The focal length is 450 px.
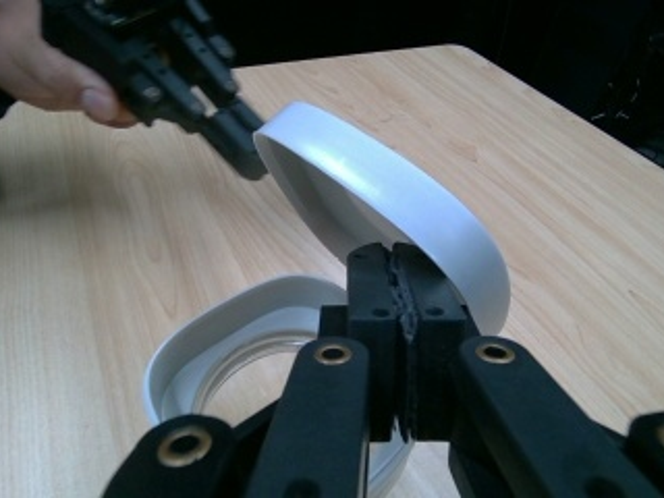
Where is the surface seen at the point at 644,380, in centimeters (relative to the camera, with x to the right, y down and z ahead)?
(18.8, 7.9, 26.2)

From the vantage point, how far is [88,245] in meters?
0.309

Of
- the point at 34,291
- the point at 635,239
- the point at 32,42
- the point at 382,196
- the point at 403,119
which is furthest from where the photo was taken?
the point at 403,119

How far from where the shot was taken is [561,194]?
1.288ft

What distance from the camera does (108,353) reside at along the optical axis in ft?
0.829

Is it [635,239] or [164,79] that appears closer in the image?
[164,79]

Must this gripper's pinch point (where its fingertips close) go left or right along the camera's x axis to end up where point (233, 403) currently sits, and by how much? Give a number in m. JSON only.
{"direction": "left", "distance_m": 0.065}

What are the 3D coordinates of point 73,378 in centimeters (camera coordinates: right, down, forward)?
(-13.5, 6.8, 24.1)

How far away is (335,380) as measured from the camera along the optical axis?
65mm

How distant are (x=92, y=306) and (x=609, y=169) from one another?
456mm

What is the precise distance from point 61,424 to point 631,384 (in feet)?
1.024

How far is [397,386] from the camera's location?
0.082 meters

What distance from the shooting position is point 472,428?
70mm

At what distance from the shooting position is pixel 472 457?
72mm

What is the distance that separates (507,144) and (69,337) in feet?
1.337

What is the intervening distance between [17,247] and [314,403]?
1.041ft

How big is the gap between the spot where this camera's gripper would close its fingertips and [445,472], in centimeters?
15.4

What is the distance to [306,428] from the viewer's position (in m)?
0.056

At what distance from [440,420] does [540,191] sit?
364mm

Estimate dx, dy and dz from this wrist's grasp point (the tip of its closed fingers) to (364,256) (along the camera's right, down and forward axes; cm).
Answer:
(-0.5, -0.5, 0.2)

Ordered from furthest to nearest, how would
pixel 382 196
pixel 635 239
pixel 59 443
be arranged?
pixel 635 239
pixel 59 443
pixel 382 196

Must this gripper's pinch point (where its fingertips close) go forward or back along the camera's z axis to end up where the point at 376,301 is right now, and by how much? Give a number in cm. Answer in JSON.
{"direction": "back", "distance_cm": 2.7}

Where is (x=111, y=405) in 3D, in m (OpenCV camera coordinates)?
(-0.112, 0.079, 0.232)

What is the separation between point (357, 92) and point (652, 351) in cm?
37.5

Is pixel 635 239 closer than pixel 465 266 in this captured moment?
No

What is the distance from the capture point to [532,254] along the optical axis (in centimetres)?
33.5

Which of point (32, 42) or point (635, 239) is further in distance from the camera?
point (635, 239)
